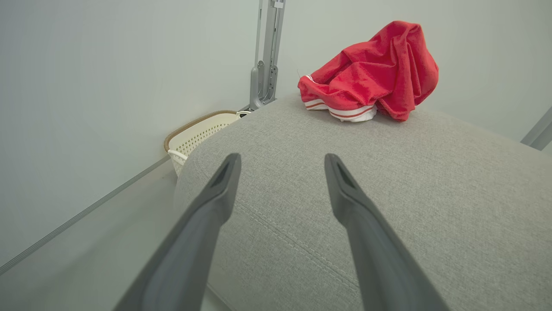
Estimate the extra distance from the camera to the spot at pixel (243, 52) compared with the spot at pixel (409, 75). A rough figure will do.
Roughly 433 mm.
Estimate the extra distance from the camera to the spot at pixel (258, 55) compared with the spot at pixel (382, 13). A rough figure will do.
Roughly 202 mm.
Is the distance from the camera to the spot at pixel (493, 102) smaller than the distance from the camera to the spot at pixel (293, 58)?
yep
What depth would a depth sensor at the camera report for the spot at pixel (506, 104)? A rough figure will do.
I'd estimate 542 mm.
